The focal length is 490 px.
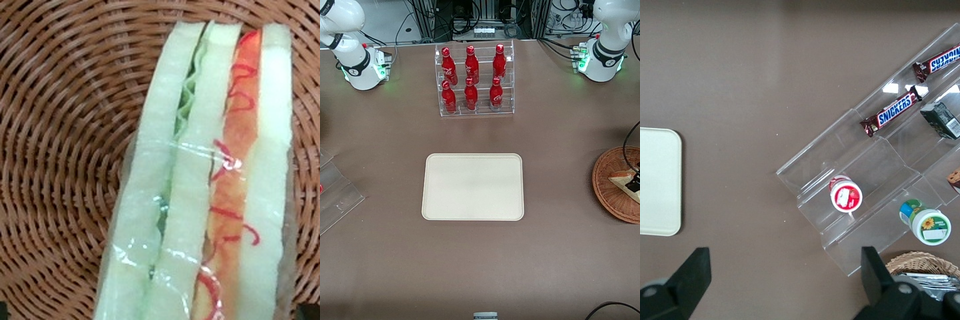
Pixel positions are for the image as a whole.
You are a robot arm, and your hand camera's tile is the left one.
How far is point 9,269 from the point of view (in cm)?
24.3

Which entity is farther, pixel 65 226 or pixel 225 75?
pixel 65 226

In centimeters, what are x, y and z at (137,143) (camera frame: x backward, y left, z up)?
(-16.3, 0.7, 0.5)

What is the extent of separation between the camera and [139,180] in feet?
0.504

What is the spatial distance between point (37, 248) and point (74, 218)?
0.96 inches

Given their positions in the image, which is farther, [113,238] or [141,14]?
[141,14]

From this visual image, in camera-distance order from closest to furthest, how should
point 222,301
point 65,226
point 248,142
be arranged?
point 222,301 < point 248,142 < point 65,226

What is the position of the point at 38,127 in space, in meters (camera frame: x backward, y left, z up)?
(-0.224, 0.055, 0.015)

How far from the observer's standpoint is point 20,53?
21.8 centimetres

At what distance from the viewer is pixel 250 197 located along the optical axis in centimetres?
14.7

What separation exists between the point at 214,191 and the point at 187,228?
0.015 m

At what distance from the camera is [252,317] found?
5.23 inches

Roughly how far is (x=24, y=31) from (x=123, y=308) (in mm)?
136

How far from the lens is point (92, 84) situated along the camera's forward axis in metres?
0.216

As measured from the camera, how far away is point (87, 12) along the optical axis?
210 millimetres

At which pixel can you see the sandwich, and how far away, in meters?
(206, 247), 0.139 meters

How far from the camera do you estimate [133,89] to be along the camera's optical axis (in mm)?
213

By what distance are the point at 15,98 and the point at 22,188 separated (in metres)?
0.042
